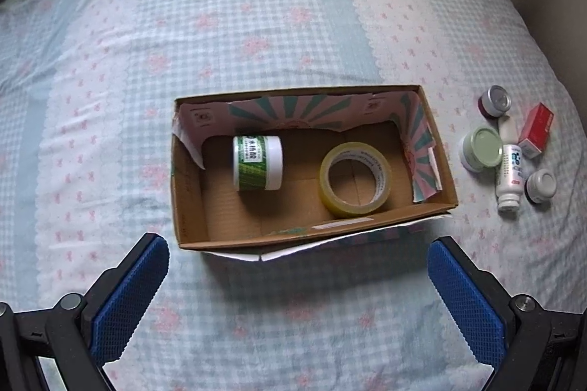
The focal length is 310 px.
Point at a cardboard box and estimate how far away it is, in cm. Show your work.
Pixel: (220, 219)
Endpoints: (306, 88), (317, 245)
Apparent size = √((317 - 306)² + (245 - 88)²) = 157 px
Physical size ≈ 18.0 cm
Distance = focal length · physical size / apparent size = 310 · 18.0 / 157 = 35.5 cm
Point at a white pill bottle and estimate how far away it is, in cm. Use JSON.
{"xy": [508, 172], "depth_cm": 40.9}
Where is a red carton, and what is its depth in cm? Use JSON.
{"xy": [533, 138], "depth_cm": 43.5}
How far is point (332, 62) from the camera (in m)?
0.489
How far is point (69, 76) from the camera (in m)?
0.445
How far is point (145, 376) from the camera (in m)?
0.291
